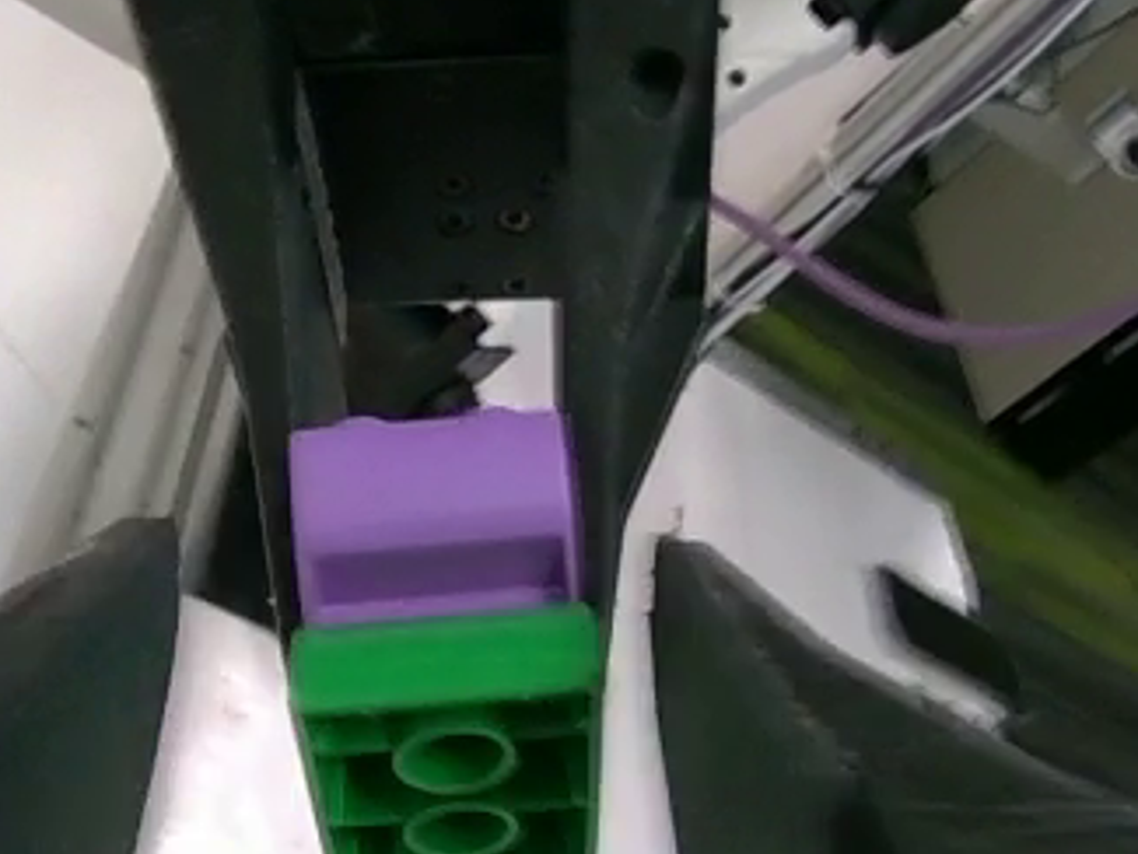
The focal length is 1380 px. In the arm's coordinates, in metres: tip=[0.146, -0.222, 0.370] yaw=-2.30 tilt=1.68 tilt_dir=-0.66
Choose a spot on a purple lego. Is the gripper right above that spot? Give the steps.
Purple lego: at (425, 516)
Going straight down, the gripper lands at: (320, 642)
Gap right in the image ~ 0.004 m
Gap up in the image ~ 0.010 m
Image right, in the arm's axes = (cos(yaw), sin(yaw)) = (cos(-2.30), sin(-2.30)) = (-0.666, -0.746)
Image up, in the arm's axes = (-sin(yaw), cos(yaw)) = (0.746, -0.666)
Move = gap right * image right + gap up * image up = 0.004 * (-0.666, -0.746) + 0.010 * (0.746, -0.666) = (0.005, -0.010) m
Goal = tip + move = (0.146, -0.222) + (0.005, -0.010) = (0.151, -0.232) m
Distance to move = sqrt(0.005**2 + (-0.010)**2) = 0.011 m
Lined up (within 0.02 m)? 0.011 < 0.02, so yes
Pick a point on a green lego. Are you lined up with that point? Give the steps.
Green lego: at (446, 726)
Going straight down, the gripper lands at: (320, 642)
Gap right in the image ~ 0.015 m
Gap up in the image ~ -0.008 m
Image right, in the arm's axes = (cos(yaw), sin(yaw)) = (cos(-2.30), sin(-2.30)) = (-0.666, -0.746)
Image up, in the arm's axes = (-sin(yaw), cos(yaw)) = (0.746, -0.666)
Move = gap right * image right + gap up * image up = 0.015 * (-0.666, -0.746) + (-0.008) * (0.746, -0.666) = (-0.016, -0.006) m
Goal = tip + move = (0.146, -0.222) + (-0.016, -0.006) = (0.130, -0.228) m
Distance to move = sqrt((-0.016)**2 + (-0.006)**2) = 0.017 m
Lined up (within 0.02 m)? 0.017 < 0.02, so yes
